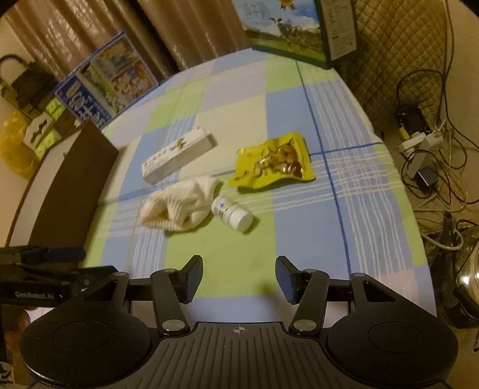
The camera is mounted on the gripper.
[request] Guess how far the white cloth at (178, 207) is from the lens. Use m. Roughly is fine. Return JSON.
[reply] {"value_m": 0.26}
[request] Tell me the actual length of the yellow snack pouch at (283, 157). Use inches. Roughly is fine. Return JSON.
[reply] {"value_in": 4}
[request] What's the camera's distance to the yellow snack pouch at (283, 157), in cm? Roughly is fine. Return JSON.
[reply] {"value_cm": 27}
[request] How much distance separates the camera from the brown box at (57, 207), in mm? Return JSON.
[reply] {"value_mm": 303}
